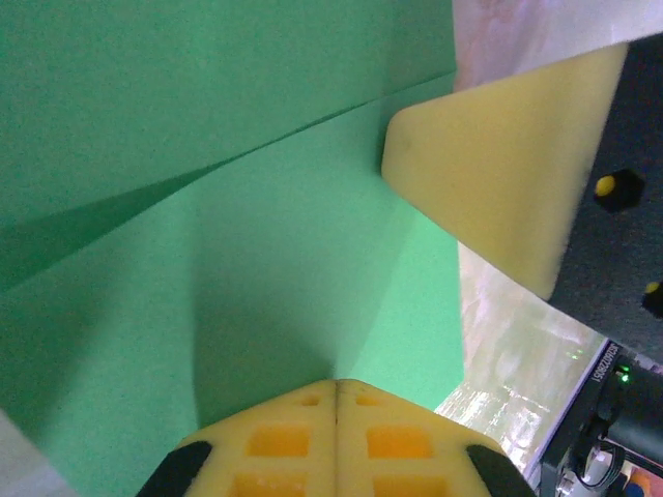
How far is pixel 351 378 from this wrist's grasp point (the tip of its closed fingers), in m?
0.004

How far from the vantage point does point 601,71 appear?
5.0 cm

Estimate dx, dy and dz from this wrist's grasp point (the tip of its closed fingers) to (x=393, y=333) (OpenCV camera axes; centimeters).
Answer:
(1.5, -0.8, 0.8)

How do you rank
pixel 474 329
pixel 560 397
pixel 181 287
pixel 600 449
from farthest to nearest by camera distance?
pixel 600 449, pixel 560 397, pixel 474 329, pixel 181 287

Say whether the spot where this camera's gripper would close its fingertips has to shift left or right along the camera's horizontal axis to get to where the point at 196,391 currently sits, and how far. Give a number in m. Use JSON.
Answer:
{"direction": "left", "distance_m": 0.024}

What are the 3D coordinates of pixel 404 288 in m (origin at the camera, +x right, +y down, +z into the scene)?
(0.018, 0.010, 0.102)

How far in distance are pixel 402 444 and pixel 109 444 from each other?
47 millimetres

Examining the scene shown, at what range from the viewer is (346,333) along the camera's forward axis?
9.1 cm

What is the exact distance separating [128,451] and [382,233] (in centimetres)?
6.2

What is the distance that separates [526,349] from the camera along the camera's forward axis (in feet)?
0.610

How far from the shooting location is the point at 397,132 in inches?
3.07

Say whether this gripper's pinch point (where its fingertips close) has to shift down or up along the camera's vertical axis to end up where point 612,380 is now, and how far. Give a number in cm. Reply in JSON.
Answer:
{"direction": "down", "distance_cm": 7.1}

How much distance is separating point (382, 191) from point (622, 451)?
33.0 cm

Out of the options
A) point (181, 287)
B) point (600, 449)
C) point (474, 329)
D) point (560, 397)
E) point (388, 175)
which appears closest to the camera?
point (181, 287)

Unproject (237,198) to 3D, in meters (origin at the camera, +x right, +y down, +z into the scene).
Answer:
(-0.015, -0.008, 0.065)

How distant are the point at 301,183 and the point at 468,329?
0.301ft

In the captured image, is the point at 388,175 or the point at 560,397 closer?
the point at 388,175

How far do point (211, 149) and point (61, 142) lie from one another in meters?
0.019

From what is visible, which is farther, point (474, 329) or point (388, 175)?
point (474, 329)

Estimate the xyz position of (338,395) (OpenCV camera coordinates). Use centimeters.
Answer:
(0.1, 2.9, 8.0)

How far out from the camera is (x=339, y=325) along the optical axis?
0.290 feet

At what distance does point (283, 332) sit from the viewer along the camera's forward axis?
7.8 centimetres

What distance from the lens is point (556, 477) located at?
0.889 ft

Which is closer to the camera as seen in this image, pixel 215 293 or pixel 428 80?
pixel 215 293

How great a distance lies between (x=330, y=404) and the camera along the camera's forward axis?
0.076 meters

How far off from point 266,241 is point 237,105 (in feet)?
0.074

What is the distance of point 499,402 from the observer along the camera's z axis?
17.8 centimetres
